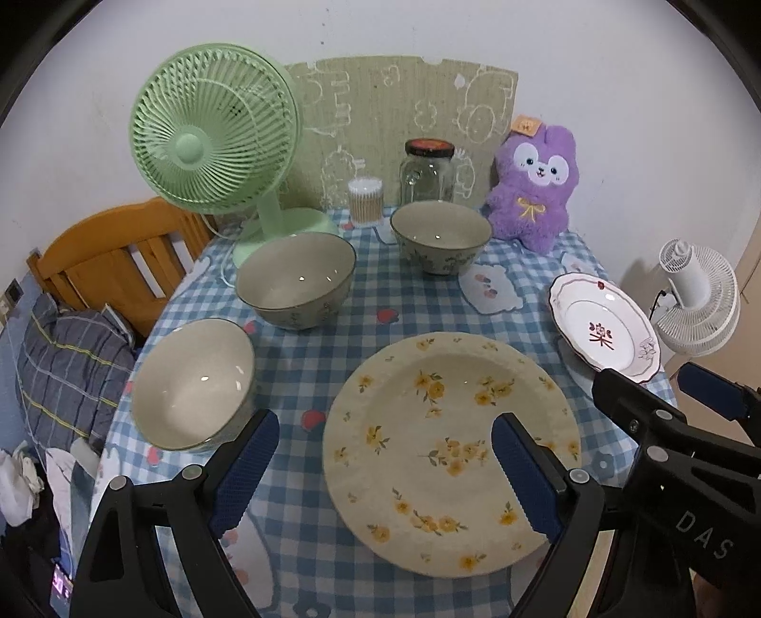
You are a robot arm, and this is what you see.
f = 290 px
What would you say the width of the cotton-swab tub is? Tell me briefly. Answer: About 53 mm across.
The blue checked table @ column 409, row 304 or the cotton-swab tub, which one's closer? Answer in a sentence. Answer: The blue checked table is the nearer one.
